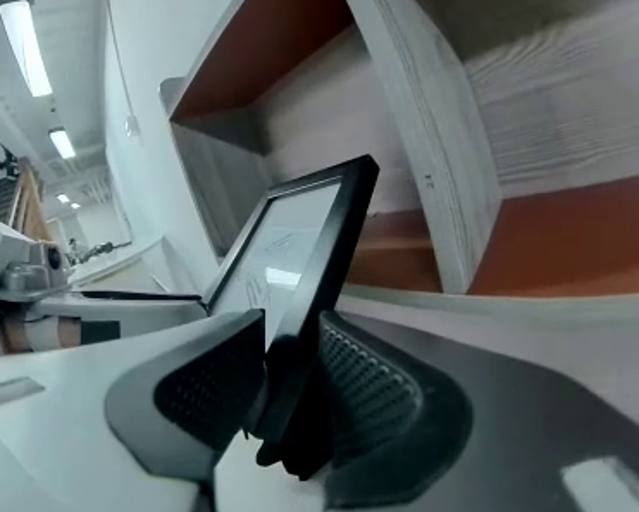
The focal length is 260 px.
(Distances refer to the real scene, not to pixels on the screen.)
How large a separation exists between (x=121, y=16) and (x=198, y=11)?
898 millimetres

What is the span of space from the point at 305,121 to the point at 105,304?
0.282m

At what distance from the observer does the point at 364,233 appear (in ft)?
0.828

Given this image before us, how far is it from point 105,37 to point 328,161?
1.951 m

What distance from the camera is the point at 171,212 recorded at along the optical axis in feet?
3.378

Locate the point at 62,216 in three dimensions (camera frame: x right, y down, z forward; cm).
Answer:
(-562.9, -52.0, 423.1)

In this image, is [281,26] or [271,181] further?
[271,181]

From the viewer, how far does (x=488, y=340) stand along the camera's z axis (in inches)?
10.69

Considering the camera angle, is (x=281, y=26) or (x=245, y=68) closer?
(x=281, y=26)

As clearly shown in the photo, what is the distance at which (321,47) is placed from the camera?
0.225m

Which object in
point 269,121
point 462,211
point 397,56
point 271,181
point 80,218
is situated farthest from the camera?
point 80,218

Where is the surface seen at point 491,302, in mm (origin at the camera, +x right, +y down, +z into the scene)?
(79, 24, 113)

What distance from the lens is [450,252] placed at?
0.117 metres

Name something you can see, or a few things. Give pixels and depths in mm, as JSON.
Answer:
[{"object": "divider", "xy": [412, 114], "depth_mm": 94}]

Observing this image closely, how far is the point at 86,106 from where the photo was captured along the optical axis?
2218mm

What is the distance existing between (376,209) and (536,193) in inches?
6.32

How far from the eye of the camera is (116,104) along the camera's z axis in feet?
4.000

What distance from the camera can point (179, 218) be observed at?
950 mm
